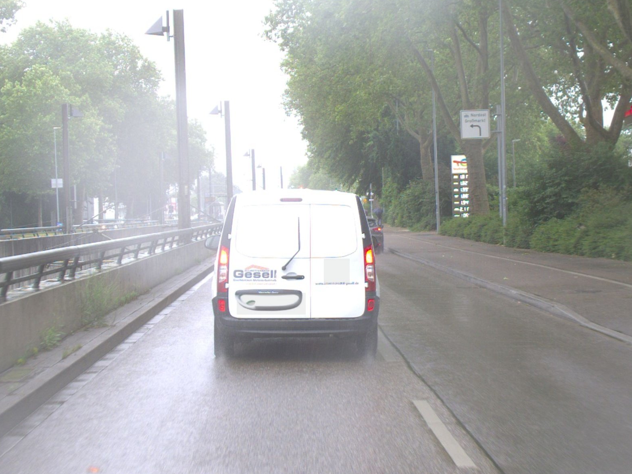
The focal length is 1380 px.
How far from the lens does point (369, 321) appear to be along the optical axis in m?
13.7

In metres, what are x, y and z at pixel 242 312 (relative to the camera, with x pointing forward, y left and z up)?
(13.61, 0.73, -0.74)

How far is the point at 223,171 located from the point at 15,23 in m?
56.3

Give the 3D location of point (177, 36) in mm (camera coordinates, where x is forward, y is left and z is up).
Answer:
(36473, 3658, 5263)

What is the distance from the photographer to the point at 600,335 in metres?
17.7

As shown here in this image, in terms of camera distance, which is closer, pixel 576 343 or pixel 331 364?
pixel 331 364

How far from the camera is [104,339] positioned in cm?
1586

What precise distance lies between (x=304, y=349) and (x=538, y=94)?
55706 mm

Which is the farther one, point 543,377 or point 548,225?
point 548,225

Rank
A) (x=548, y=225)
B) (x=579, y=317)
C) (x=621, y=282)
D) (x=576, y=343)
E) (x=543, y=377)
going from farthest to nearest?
(x=548, y=225)
(x=621, y=282)
(x=579, y=317)
(x=576, y=343)
(x=543, y=377)

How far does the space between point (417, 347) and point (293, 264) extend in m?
2.79

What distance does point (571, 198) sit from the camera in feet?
148

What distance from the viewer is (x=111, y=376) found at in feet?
43.7

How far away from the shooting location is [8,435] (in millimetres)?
9363

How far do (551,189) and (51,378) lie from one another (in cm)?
3530

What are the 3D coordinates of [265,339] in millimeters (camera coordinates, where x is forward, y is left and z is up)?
(13655, 502, -1004)

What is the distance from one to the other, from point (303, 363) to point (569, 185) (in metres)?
33.2

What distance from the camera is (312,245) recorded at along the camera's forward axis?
13654 millimetres

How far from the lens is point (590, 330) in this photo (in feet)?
60.0

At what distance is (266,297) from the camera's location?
44.7 feet

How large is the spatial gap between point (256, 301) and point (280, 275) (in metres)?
0.36

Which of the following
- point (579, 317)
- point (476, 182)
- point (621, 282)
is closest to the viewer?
point (579, 317)
